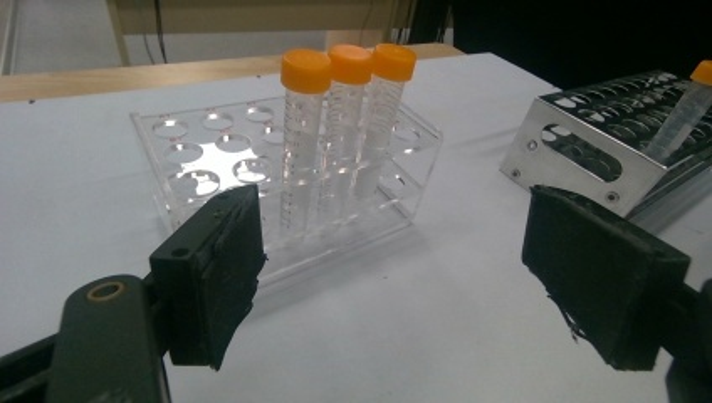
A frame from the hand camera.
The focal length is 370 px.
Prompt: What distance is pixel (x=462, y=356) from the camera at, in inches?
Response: It's about 7.6 inches away.

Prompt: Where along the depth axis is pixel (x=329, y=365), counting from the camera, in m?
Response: 0.179 metres, roughly.

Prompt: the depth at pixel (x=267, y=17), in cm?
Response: I'd estimate 148.5 centimetres.

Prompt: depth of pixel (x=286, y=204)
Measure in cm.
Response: Maybe 18.8 centimetres.

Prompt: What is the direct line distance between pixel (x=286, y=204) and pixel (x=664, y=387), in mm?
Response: Roughly 230 millimetres.

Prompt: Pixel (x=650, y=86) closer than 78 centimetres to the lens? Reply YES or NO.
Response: YES

